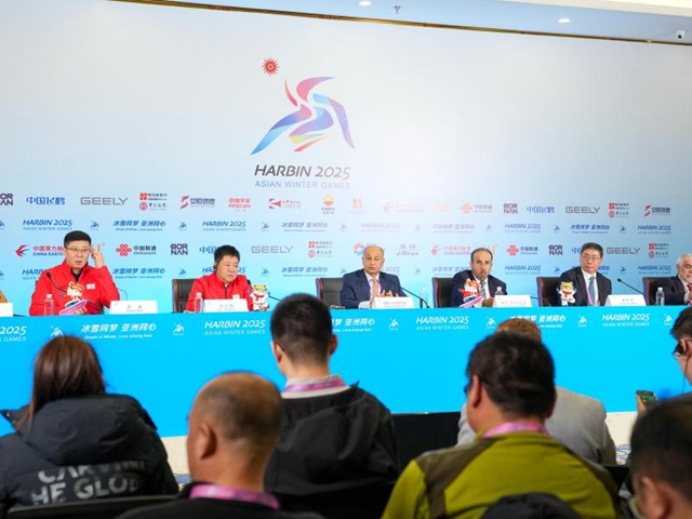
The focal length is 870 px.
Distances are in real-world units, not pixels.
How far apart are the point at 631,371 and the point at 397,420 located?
111 inches

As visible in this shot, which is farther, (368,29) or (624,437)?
(368,29)

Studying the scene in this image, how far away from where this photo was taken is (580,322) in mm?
5097

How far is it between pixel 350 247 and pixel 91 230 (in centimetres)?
216

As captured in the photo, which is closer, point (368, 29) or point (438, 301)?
point (438, 301)

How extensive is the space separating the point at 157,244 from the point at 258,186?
97 centimetres

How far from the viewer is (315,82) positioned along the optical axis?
7415 mm

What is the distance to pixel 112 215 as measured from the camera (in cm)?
687

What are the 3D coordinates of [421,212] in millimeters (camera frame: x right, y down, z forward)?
(661, -414, 7689)

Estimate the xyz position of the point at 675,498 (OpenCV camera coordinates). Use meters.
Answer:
(0.44, 0.32, 1.16)

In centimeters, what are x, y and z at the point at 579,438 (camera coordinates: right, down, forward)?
(62, 48, 235)

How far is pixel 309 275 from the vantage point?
7407mm

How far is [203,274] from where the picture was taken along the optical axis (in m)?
7.16

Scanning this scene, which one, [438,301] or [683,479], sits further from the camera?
[438,301]

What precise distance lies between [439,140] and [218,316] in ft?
12.3

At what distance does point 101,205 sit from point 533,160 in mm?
3864

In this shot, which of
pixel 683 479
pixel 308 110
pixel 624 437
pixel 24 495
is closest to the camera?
pixel 683 479

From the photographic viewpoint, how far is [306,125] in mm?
7387

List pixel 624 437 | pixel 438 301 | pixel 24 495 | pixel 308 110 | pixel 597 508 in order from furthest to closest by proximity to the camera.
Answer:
pixel 308 110 → pixel 438 301 → pixel 624 437 → pixel 24 495 → pixel 597 508

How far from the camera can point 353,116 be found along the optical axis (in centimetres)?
751

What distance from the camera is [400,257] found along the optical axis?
7.61 metres

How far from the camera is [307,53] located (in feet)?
24.2

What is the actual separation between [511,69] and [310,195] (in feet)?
7.33
